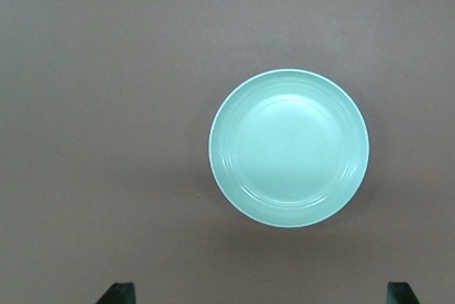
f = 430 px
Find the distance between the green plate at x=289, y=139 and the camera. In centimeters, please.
About 54.3 centimeters.
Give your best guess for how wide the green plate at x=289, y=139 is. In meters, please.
0.197 meters, roughly.
